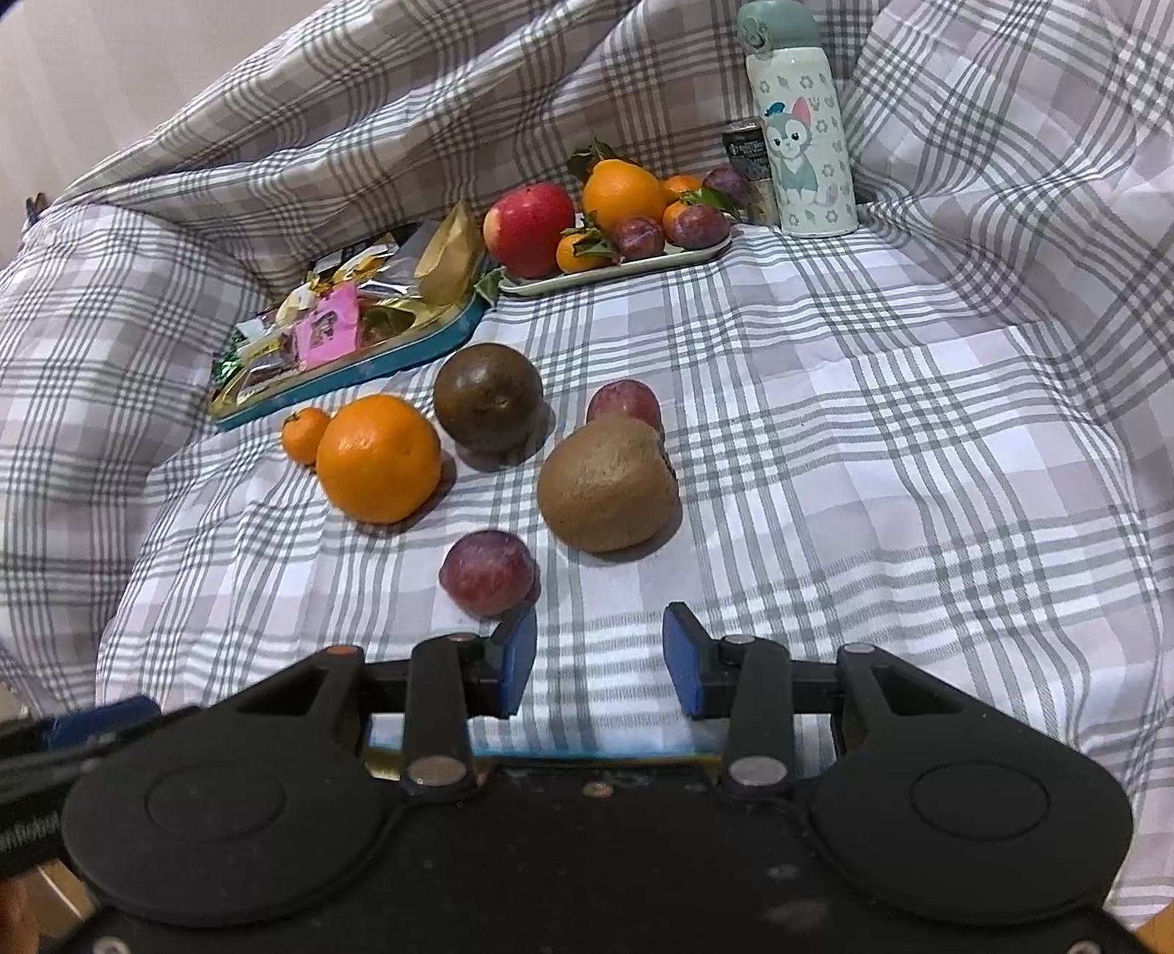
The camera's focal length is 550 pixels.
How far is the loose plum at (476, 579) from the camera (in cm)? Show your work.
Actual size ≈ 4.1 cm
Endpoints: (447, 595), (530, 551)
Apparent size = √((530 - 447)² + (595 - 551)²) = 94 px
Depth = focal length · actual size / apparent size = 550 · 4.1 / 94 = 24.0 cm
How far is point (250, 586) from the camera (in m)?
0.29
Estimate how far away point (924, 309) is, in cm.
28.7
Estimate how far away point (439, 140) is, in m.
0.43
